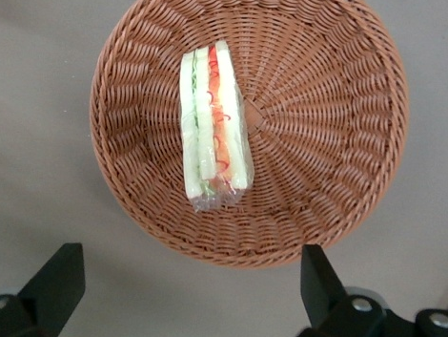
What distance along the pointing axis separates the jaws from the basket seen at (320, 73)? 22.4 centimeters
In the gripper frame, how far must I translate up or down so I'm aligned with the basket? up 7.4 centimeters
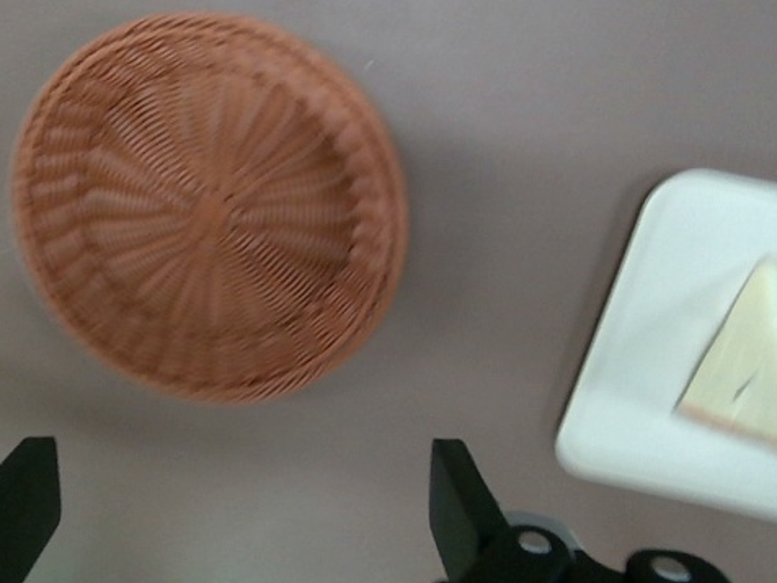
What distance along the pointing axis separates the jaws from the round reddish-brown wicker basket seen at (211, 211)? 35.0 centimeters
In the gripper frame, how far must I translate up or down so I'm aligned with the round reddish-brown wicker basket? up 2.2 centimeters
